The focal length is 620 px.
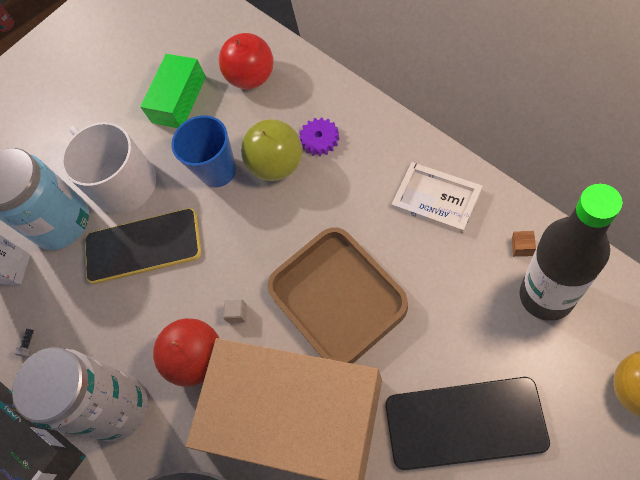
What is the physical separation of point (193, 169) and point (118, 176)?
90 mm

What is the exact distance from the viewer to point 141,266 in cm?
77.2

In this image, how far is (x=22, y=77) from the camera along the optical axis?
0.939 m

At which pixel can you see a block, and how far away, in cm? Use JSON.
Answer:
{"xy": [173, 90], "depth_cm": 83.5}

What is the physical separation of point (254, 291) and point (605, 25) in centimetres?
56.7

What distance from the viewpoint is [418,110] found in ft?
4.459

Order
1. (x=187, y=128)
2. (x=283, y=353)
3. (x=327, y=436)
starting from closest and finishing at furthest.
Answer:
1. (x=327, y=436)
2. (x=283, y=353)
3. (x=187, y=128)

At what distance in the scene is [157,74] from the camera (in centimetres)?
85.0

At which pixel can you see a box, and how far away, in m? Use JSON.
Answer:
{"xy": [287, 411], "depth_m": 0.620}

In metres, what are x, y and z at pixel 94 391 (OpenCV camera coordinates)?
(-0.213, 0.143, 0.590)

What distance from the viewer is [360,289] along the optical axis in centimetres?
72.3

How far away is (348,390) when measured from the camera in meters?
0.619

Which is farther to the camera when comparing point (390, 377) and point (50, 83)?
point (50, 83)

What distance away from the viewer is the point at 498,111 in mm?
1138

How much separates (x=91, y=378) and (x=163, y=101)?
0.396m

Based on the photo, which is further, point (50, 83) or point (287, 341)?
point (50, 83)

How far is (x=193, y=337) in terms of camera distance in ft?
2.180

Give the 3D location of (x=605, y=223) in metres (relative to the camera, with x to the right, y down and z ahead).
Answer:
(0.221, -0.013, 0.484)

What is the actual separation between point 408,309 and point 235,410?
22.2 cm
